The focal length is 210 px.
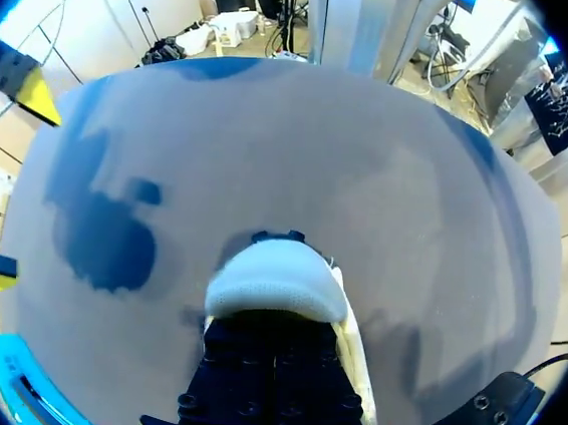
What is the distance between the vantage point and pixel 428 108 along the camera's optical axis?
238mm

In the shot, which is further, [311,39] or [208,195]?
[311,39]

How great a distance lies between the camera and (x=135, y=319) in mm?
151

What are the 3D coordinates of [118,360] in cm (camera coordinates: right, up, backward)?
(-17.6, -16.1, -13.3)

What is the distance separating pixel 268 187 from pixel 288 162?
33mm

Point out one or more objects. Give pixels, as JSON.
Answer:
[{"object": "shoe", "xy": [273, 280]}]

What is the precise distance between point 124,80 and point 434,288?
0.583m

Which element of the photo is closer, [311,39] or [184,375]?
[184,375]

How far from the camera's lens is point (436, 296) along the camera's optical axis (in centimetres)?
16.2

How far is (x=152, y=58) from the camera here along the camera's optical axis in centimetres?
129.1

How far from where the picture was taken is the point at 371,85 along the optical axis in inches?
9.65

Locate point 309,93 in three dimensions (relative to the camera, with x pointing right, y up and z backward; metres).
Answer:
(0.034, 0.148, -0.234)

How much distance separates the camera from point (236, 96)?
0.233 meters

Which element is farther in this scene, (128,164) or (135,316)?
(128,164)

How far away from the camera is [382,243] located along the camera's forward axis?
17.9 centimetres

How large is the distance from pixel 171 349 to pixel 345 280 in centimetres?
17.1

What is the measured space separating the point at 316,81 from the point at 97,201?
1.064 ft

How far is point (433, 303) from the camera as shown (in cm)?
16.0
